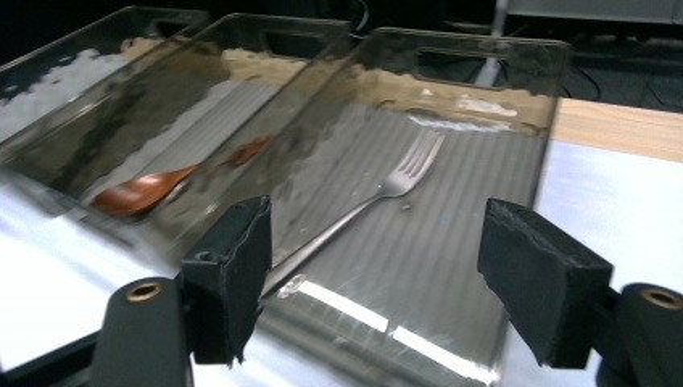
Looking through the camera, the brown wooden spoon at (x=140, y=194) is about 29 centimeters away.
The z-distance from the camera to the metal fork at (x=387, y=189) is 28 centimeters.
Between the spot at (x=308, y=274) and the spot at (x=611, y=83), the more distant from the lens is the spot at (x=611, y=83).
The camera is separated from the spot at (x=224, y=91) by 41 centimeters.
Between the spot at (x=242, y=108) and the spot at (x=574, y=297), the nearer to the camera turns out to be the spot at (x=574, y=297).
